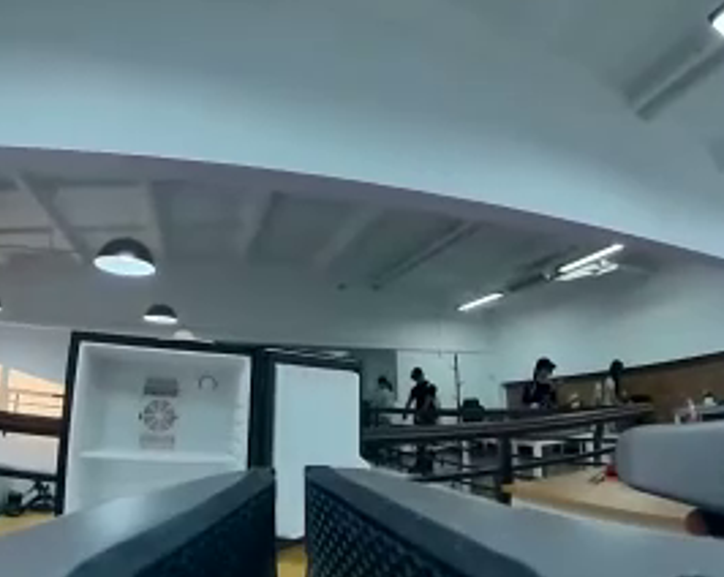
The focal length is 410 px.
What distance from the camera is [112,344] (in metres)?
0.74

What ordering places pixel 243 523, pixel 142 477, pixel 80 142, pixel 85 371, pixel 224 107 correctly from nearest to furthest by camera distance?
1. pixel 243 523
2. pixel 85 371
3. pixel 142 477
4. pixel 80 142
5. pixel 224 107

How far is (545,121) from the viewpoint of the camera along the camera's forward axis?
2.72 m

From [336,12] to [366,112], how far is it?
79.6 centimetres

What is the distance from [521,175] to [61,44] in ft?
8.86

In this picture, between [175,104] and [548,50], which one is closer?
[175,104]

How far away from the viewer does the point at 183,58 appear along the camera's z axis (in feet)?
5.88

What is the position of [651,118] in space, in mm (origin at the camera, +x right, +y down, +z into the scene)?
(2791, -1545, 3440)

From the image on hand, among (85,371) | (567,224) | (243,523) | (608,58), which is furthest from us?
(608,58)

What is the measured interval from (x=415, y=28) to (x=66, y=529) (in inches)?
118.36

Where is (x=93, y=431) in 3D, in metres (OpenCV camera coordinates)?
(-0.635, 0.360, 0.836)

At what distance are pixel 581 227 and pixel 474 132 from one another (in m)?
0.94

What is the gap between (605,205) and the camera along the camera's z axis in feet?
8.99

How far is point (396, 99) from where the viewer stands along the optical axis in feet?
7.30

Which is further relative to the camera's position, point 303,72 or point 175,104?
point 303,72

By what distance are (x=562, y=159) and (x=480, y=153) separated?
750mm

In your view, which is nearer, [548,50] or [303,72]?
[303,72]

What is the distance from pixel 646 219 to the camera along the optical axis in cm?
293.5

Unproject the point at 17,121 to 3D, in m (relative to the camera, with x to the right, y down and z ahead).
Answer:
(-1.546, -0.774, 1.384)

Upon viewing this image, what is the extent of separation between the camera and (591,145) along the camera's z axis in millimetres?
2890

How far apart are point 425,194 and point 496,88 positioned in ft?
3.78

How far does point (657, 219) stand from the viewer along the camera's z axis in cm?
300.2

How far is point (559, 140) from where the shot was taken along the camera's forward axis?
2.73 metres
